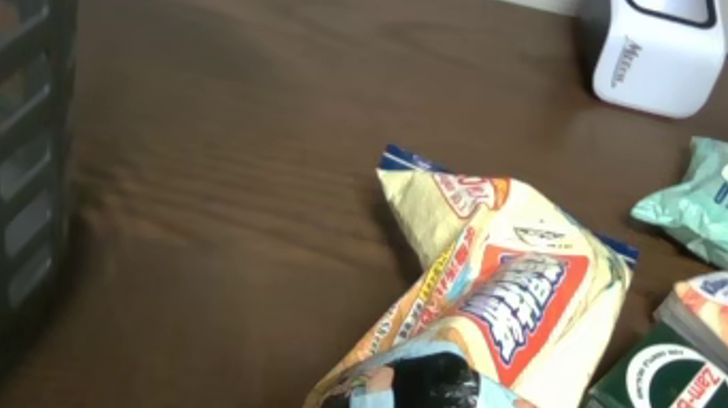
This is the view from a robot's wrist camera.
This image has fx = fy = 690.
Along the camera's viewing axis, the white barcode scanner at pixel (x=658, y=24) is 451 mm out.
The distance between the camera and the point at (x=109, y=154) comes out to 350 mm.
Of the two, the chip bag at pixel (x=473, y=396) and the mint-green packet at pixel (x=722, y=202), the farther is the mint-green packet.
Measured from the camera, the farther of the point at (x=294, y=224) and the point at (x=358, y=105) is the point at (x=358, y=105).
The point at (x=126, y=130) lies at roughly 365 mm from the camera.
